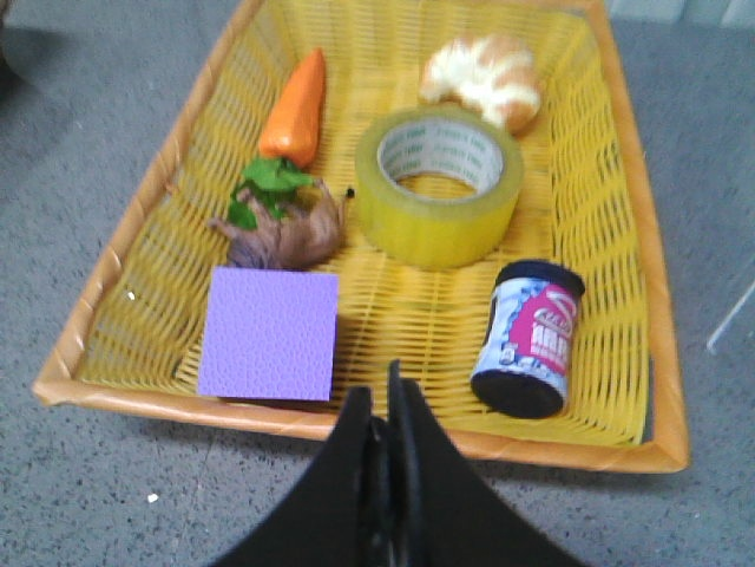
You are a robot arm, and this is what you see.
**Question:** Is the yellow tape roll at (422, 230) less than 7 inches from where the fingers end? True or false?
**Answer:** False

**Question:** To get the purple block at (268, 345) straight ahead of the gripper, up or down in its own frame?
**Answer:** Down

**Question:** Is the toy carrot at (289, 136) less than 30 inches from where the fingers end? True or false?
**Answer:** True

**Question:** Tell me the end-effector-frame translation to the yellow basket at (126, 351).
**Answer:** Left: 5.1 inches, down: 2.8 inches, forward: 6.5 inches

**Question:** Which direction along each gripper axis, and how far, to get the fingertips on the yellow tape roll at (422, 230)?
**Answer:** Right: 1.0 inches, down: 1.2 inches, forward: 9.5 inches

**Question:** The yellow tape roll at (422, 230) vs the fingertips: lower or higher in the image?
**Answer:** Higher

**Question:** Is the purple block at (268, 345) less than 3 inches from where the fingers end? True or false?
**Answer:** False

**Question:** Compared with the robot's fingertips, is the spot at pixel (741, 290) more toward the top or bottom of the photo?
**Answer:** Top

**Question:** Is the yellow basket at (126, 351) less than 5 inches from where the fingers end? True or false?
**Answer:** False

